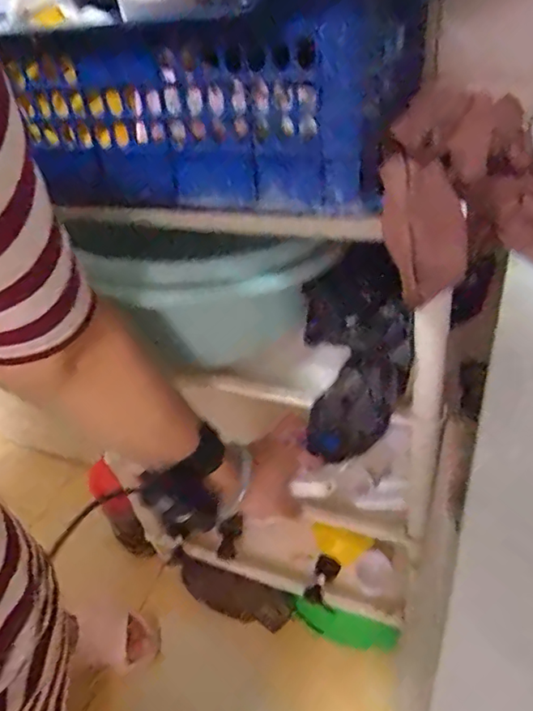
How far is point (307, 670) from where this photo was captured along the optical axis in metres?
0.81

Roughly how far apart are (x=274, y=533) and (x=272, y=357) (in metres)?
0.41

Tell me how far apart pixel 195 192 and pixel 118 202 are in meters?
0.07

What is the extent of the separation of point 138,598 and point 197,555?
16.0 centimetres

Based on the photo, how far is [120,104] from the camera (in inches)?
15.27

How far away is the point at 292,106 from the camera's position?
13.75 inches

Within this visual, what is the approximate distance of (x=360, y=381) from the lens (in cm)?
49.0

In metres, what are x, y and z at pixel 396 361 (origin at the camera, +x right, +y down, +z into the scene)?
(0.110, 0.005, 0.462)

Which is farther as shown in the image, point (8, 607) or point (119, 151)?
point (8, 607)

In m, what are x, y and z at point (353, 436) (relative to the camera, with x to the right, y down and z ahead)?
(0.081, 0.075, 0.511)

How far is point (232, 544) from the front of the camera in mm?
843

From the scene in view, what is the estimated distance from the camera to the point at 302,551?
32.52 inches

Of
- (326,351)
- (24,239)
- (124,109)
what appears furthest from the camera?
(326,351)

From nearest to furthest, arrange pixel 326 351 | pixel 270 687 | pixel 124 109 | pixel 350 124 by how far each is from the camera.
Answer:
1. pixel 350 124
2. pixel 124 109
3. pixel 326 351
4. pixel 270 687

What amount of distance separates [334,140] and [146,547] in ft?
2.70

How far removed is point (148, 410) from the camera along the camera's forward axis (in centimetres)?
43.7

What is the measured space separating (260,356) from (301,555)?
1.345 feet

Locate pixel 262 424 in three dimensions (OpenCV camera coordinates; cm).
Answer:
(-0.6, 11.2, 88.0)

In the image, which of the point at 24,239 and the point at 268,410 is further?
the point at 268,410

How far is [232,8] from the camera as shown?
342 mm

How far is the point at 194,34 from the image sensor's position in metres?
0.35

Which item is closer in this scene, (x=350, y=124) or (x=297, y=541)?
(x=350, y=124)

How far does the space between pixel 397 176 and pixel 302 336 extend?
0.21m
